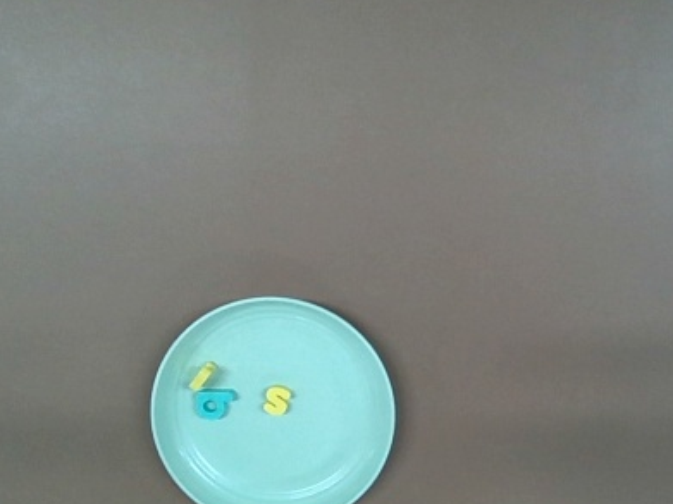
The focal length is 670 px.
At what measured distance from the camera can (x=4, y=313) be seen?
0.568 m

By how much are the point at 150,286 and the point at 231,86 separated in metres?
0.174

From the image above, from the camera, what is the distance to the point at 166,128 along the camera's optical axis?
0.545 m

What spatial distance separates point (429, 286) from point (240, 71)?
0.743 feet

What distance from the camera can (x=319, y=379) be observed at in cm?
55.1

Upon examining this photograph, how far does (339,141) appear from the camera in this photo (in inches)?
21.19

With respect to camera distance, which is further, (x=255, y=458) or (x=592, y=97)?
(x=255, y=458)

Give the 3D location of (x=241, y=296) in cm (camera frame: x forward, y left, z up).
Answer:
(55.4, 7.7, -3.8)

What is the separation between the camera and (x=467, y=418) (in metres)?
0.552

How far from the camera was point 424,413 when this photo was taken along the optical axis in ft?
1.818

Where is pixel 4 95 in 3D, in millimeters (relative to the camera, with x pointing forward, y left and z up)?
(550, 261, 122)

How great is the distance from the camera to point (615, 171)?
1.731 ft

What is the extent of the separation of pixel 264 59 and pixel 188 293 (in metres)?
0.196

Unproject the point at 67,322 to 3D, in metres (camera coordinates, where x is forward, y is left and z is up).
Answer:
(0.565, 0.223, -0.060)

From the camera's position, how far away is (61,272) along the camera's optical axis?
561 mm

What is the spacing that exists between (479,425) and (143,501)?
30.1 cm

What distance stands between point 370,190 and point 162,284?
0.616ft

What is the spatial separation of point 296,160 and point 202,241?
0.101 meters

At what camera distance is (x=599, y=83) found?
0.522 meters
